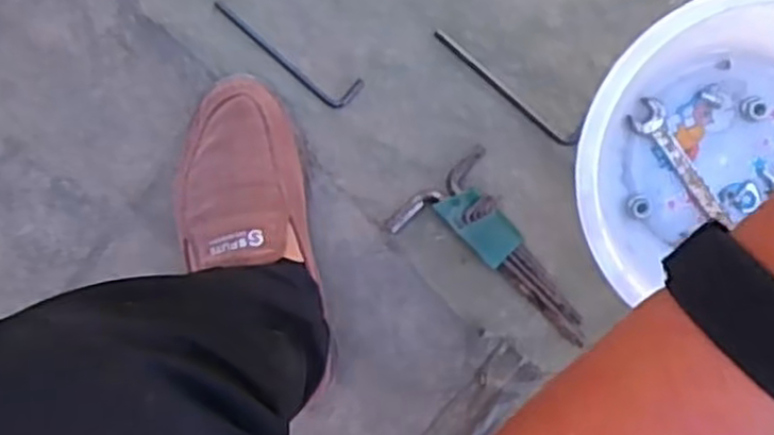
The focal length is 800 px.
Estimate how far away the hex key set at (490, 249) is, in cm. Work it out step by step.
Endpoints: (386, 220), (585, 342)
True span ≈ 18.3 cm
Span in pixels = √((585 − 386)² + (342 − 220)²) = 233 px
Depth = focal length × true span / span in pixels = 800 × 18.3 / 233 = 62.8 cm
